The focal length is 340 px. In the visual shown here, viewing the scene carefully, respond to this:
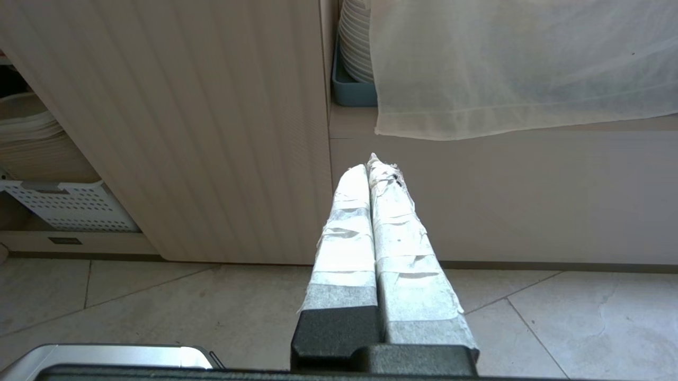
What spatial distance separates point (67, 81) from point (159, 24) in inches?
6.90

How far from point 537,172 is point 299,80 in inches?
15.75

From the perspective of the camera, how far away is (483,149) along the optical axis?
0.508m

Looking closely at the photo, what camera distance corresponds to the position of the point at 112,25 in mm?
386

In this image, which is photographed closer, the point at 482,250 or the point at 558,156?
the point at 558,156

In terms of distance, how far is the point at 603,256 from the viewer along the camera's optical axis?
0.707 m

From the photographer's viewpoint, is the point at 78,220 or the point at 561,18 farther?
the point at 78,220

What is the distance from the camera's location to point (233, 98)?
453mm

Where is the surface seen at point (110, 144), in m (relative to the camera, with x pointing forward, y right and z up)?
(0.525, -0.355, 0.079)

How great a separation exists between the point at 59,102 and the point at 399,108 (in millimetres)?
484

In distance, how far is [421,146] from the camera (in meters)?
0.512

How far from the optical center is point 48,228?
30.60 inches

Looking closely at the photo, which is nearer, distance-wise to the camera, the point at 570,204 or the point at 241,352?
the point at 570,204

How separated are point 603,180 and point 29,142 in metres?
0.987

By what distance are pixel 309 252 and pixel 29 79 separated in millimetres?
524

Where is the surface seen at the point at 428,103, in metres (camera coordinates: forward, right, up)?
(0.481, 0.129, 0.130)

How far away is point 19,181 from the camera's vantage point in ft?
2.139

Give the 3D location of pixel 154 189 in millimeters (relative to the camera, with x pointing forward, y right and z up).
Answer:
(598, -325, 9)

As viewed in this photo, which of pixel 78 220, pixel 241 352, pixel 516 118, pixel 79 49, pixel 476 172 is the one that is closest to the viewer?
pixel 79 49

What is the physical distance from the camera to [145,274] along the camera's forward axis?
809 mm

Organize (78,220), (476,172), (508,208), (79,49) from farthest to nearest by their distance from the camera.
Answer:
(78,220), (508,208), (476,172), (79,49)

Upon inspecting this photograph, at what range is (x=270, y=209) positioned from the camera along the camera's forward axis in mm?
622

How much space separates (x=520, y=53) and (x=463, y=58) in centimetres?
8.2
